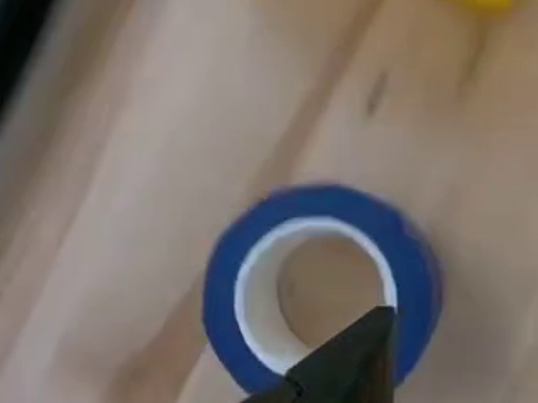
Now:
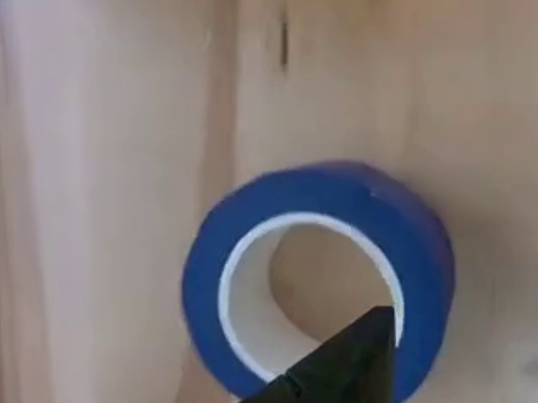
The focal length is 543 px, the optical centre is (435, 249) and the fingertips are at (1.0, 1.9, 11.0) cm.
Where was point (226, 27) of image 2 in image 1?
[331, 75]
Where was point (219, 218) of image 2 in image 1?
[248, 220]
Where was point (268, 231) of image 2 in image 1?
[289, 233]
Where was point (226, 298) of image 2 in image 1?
[242, 291]
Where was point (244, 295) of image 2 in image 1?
[259, 291]
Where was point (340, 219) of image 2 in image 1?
[353, 227]
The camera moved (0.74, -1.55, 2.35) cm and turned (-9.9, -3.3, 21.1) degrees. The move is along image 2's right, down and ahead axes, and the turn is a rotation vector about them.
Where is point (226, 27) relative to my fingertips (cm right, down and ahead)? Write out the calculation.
Same point in image 1: (331, 75)
Lens distortion: small
Without the rotation = (331, 75) rotated by (9.9, 3.3, -21.1) degrees = (281, 17)
Shift in x = 281 − 226 = 55 px
Pixels from centre = 281 − 435 = -154 px
Depth = (focal length × move right − pixels from centre × move ahead) ÷ shift = (543 × 0.74 − (-154) × 2.35) ÷ 55 = (401.82 − (-361.9)) ÷ 55 = 763.72 ÷ 55 = 13.9 cm
Right of the camera = (x − centre x) × depth ÷ focal length = (226 − 435) × 13.9 ÷ 543 = -5.4 cm
Down from the camera = (y − centre y) × depth ÷ focal length = (27 − 249) × 13.9 ÷ 543 = -5.7 cm
Offset = (right, down, depth) − fingertips = (-5.4, -5.7, 13.9) − (1.0, 1.9, 11.0) = (-6.4, -7.6, 2.9) cm
Between the fingers? no
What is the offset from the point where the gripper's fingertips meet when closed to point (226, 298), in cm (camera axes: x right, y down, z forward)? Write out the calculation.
Same point in image 1: (242, 291)
Lens distortion: small
Without the rotation = (242, 291) rotated by (9.9, 3.3, -21.1) degrees = (288, 259)
Shift in x = 288 − 226 = 62 px
Pixels from centre = 288 − 435 = -147 px
Depth = (focal length × move right − pixels from centre × move ahead) ÷ shift = (543 × 0.74 − (-147) × 2.35) ÷ 62 = (401.82 − (-345.45)) ÷ 62 = 747.27 ÷ 62 = 12.1 cm
Right of the camera = (x − centre x) × depth ÷ focal length = (226 − 435) × 12.1 ÷ 543 = -4.7 cm
Down from the camera = (y − centre y) × depth ÷ focal length = (298 − 249) × 12.1 ÷ 543 = 1.1 cm
Offset = (right, down, depth) − fingertips = (-4.7, 1.1, 12.1) − (1.0, 1.9, 11.0) = (-5.7, -0.8, 1.1) cm
Between the fingers? no
